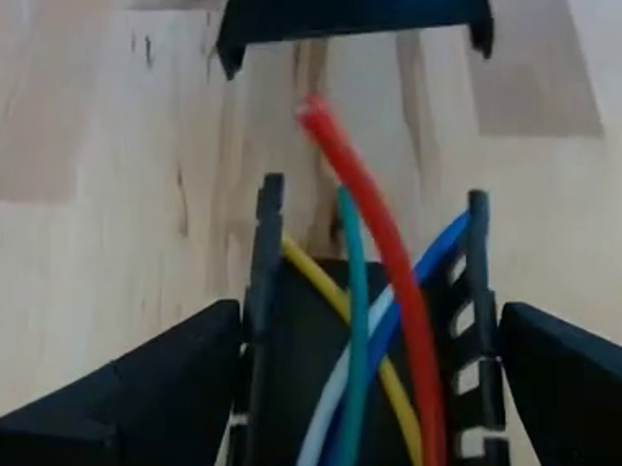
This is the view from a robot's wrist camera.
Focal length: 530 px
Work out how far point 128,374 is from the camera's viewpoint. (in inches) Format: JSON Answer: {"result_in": 2.8}
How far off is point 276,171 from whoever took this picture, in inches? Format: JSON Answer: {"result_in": 6.4}
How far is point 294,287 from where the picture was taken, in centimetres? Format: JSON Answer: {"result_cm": 13.9}
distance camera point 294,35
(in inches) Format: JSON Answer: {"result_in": 3.7}
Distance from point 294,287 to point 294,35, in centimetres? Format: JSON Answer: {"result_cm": 6.6}
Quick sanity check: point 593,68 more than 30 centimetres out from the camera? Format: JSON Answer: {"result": false}
